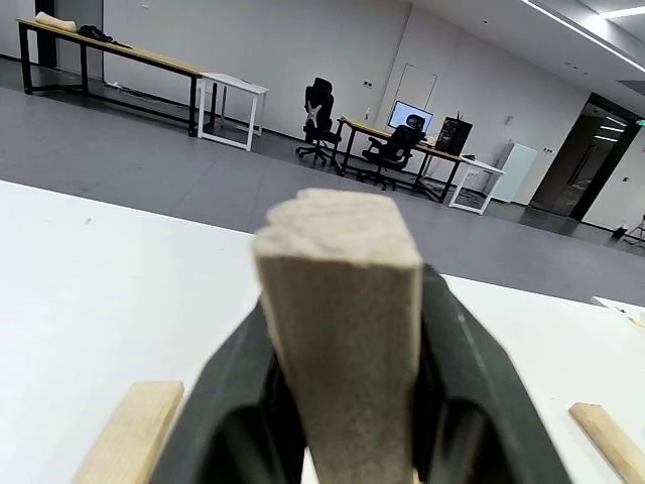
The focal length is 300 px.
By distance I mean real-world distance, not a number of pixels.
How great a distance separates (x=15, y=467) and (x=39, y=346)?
10.4cm

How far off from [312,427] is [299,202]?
48 mm

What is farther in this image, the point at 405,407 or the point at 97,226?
the point at 97,226

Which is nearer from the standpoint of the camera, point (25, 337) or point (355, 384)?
point (355, 384)

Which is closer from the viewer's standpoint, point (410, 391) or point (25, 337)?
point (410, 391)

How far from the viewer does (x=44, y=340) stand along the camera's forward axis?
26.3cm

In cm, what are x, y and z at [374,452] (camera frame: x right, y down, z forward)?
(0.9, 4.2, 6.6)

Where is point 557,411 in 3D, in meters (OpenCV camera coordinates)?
(0.270, 0.187, 0.367)

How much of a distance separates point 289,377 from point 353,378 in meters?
0.012

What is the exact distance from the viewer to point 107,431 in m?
0.213

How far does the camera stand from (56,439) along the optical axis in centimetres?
20.6

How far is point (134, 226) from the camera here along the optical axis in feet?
1.436

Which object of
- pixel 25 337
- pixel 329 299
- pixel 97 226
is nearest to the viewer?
pixel 329 299

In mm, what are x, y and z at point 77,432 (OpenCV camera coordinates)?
(-181, 123, 213)

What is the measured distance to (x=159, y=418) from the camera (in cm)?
22.5

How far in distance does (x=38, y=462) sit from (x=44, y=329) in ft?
0.408

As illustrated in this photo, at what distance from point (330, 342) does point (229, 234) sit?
1.553 ft

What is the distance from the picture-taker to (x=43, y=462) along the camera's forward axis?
193 mm

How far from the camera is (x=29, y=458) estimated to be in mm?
192

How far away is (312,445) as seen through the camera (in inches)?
2.59

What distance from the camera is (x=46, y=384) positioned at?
0.233 metres

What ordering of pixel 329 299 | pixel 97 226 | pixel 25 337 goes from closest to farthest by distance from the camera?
pixel 329 299
pixel 25 337
pixel 97 226
